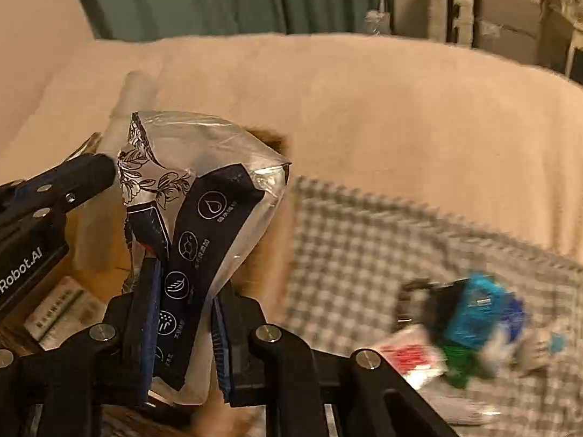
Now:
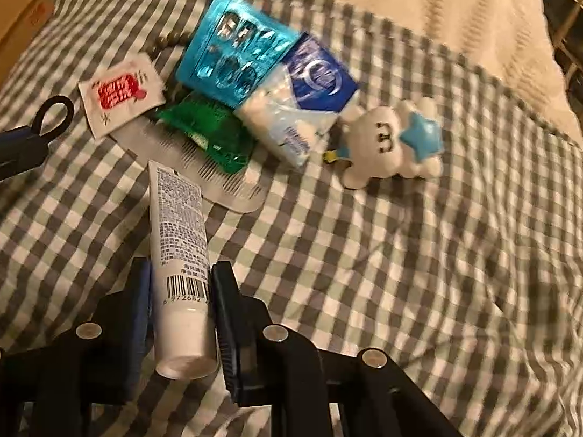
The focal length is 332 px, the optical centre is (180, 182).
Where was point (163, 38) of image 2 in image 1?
[409, 282]
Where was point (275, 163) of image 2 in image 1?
[484, 374]
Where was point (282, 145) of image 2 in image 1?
[495, 368]
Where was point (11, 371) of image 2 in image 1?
on the gripper
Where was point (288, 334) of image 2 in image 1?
on the gripper
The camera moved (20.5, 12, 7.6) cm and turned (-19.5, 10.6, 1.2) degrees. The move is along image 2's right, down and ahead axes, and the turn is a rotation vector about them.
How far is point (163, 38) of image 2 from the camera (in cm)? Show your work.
Match in image 1: (409, 282)
Lens distortion: too large to triangulate
Estimated depth ≈ 26.7 cm
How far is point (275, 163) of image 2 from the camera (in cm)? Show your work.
Match in image 1: (484, 374)
Lens distortion: too large to triangulate
Estimated depth ≈ 20.8 cm
